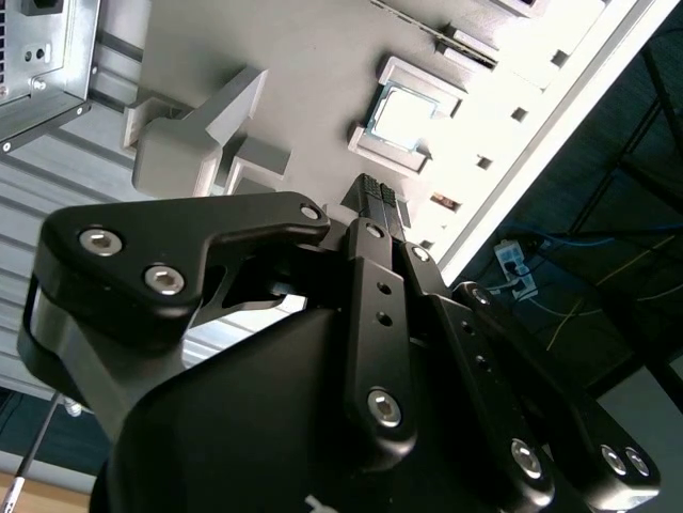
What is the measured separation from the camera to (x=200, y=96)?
0.28 metres

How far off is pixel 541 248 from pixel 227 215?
4.428 ft

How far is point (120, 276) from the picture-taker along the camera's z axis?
68 millimetres

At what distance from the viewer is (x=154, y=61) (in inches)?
10.71

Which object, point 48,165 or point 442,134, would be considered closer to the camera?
point 442,134

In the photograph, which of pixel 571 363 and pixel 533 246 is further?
pixel 571 363

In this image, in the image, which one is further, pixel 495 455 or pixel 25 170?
pixel 25 170

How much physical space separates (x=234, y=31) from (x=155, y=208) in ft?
0.72

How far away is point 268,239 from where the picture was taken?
0.341ft

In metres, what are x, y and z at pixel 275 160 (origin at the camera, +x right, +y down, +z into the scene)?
(-0.043, -0.063, 0.284)

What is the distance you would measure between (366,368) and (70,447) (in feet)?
8.22

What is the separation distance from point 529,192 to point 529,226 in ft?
0.36

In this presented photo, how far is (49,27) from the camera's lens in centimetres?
24.0

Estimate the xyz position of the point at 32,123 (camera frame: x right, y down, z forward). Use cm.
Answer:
(-17.5, -7.5, 23.8)

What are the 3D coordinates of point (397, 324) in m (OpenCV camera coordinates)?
(0.012, 0.015, 0.090)

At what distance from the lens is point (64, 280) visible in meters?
0.07

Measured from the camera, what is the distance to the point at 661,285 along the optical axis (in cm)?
136.8

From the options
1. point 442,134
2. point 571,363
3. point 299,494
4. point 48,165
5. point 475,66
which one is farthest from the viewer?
point 571,363

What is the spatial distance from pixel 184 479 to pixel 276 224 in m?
0.06

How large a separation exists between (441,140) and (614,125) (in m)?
1.05

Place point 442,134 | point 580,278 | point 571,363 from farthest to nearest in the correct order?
point 571,363
point 580,278
point 442,134

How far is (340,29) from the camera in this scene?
0.26 metres

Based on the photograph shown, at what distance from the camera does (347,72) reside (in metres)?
0.27
